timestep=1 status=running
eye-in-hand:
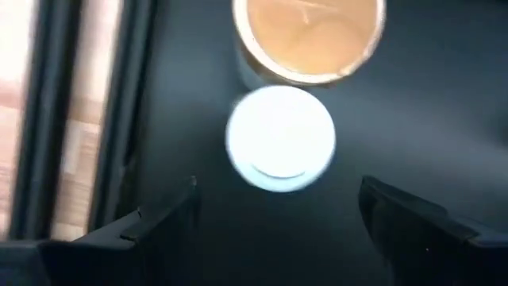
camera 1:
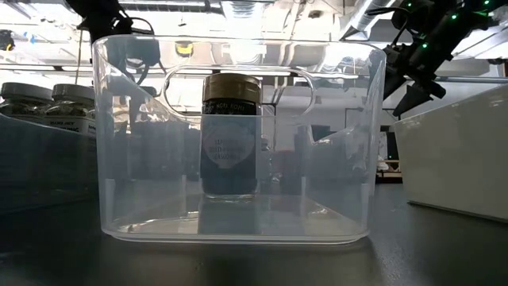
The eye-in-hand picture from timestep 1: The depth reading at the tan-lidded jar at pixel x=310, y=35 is 10.3 cm.
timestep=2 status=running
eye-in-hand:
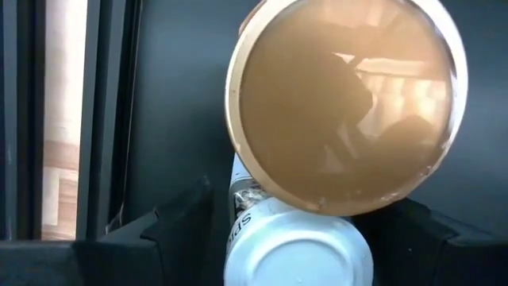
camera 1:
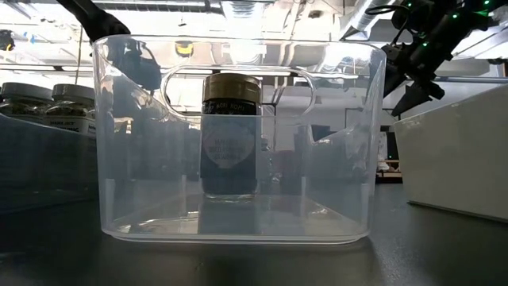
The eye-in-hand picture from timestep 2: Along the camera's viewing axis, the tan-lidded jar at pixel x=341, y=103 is 6.4 cm out.
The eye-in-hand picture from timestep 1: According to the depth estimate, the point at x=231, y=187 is 23.0 cm from the camera.
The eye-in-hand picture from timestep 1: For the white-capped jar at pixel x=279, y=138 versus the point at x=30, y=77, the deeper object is the point at x=30, y=77.
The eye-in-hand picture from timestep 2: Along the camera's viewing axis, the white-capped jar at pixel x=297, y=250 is 7.3 cm out.
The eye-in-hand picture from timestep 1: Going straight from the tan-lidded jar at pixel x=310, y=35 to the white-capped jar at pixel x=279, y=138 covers 4.3 cm.
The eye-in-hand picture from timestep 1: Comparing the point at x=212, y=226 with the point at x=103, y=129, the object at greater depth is the point at x=212, y=226.
